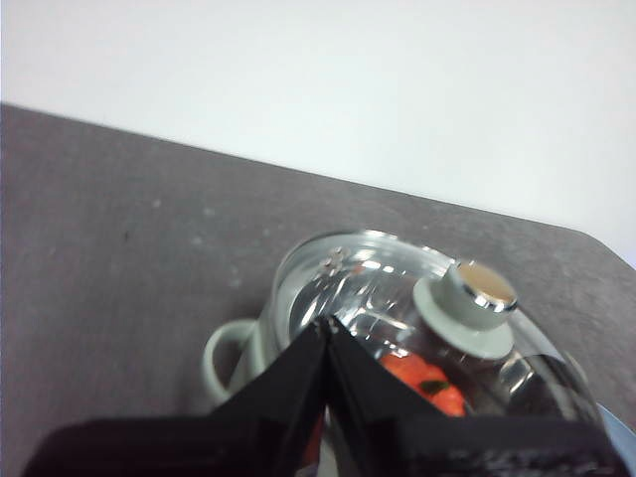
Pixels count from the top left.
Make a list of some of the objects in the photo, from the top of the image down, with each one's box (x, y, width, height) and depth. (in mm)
- pot with glass lid: [203, 231, 399, 197], 271 mm
- red toy vegetable: [380, 354, 85, 62], 324 mm

